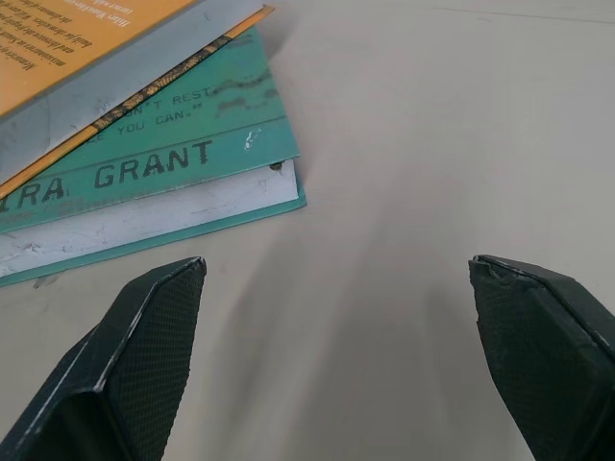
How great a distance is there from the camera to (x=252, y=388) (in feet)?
0.404

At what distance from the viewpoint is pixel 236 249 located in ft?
0.522

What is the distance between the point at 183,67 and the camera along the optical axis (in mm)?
190

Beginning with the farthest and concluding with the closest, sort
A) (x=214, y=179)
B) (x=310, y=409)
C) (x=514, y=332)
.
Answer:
1. (x=214, y=179)
2. (x=310, y=409)
3. (x=514, y=332)

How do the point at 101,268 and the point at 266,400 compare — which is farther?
the point at 101,268

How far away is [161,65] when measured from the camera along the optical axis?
0.181 m

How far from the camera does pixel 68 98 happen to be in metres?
0.152

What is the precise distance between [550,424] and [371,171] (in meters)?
0.127

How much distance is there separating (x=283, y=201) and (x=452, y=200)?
72 mm

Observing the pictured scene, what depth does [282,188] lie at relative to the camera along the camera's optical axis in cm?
16.1

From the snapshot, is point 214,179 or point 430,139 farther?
point 430,139

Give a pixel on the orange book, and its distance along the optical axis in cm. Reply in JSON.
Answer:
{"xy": [78, 29], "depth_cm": 17.3}

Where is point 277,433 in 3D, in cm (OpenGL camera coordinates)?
(-0.8, -6.2, -11.4)

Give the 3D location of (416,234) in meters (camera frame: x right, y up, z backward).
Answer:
(0.045, -0.001, -0.152)

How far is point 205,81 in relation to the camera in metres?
0.190

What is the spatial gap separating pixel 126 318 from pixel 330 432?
0.249 ft

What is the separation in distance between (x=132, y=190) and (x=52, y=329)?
0.062m

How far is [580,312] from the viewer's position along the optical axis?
0.212 ft
